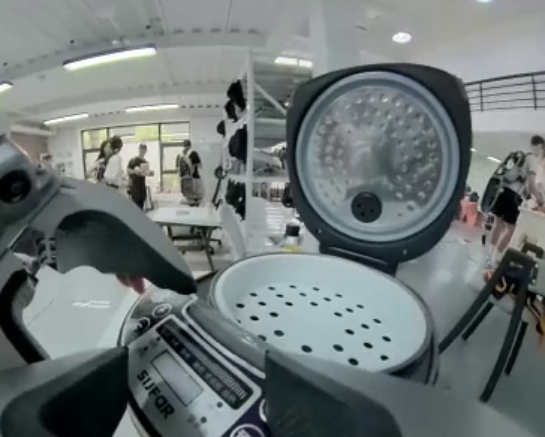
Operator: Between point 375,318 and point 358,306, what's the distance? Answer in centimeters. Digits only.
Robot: 3.0
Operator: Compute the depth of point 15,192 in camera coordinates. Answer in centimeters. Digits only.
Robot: 5.9
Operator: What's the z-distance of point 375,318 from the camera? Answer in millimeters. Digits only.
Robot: 277
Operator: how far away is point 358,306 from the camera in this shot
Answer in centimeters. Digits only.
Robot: 30.3
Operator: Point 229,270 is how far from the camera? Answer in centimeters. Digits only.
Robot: 28.3
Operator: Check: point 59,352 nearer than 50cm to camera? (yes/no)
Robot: No.
